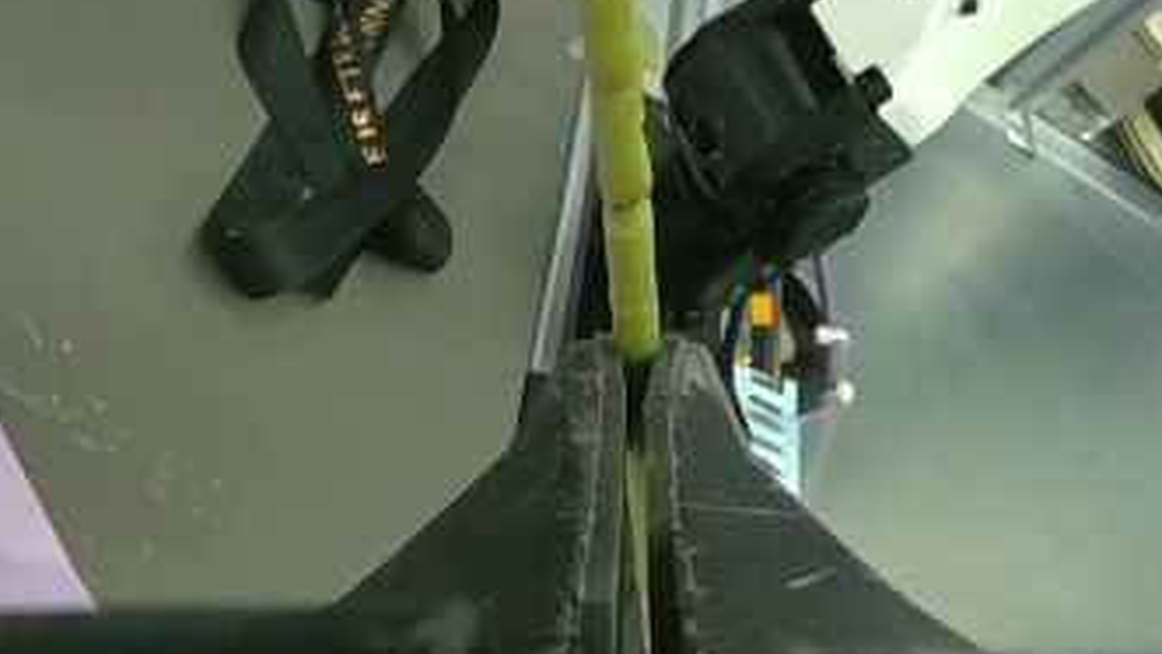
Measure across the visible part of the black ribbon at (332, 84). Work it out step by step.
True span ≈ 9.0 cm
Edges: (242, 66), (455, 109)
Span in the image = √((455 - 242)² + (109 - 66)²) = 217 px
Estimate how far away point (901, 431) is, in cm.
63.9
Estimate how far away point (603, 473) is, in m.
0.104
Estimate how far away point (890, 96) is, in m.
0.475
